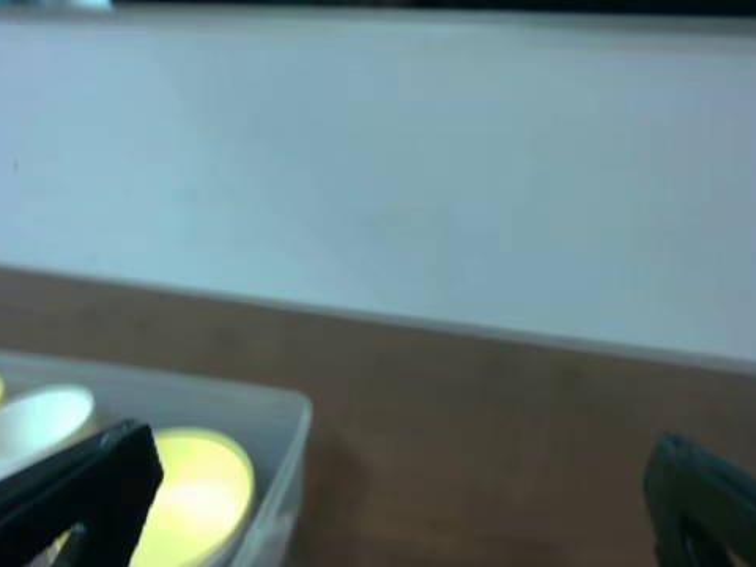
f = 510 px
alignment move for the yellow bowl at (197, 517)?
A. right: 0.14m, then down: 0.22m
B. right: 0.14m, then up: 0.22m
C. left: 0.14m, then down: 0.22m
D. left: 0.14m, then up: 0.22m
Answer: C
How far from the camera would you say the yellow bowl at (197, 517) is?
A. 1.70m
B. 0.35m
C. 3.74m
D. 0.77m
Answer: B
